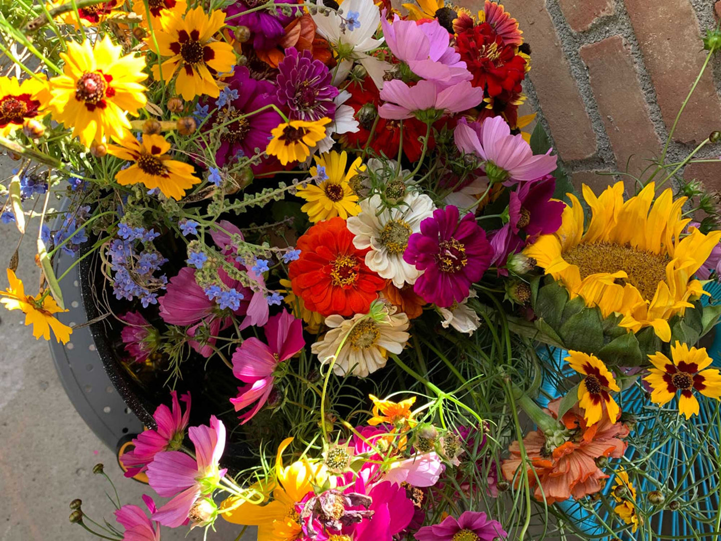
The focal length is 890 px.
- width of the orange flower @ [569, 456]: 8.9 cm
- the flower center disc @ [620, 260] span: 7.5 cm
- the flower center disc @ [620, 260] distance from viewpoint: 64.1 cm
- the magenta cosmos flower @ [265, 361] tip-to-tip length: 7.7 cm
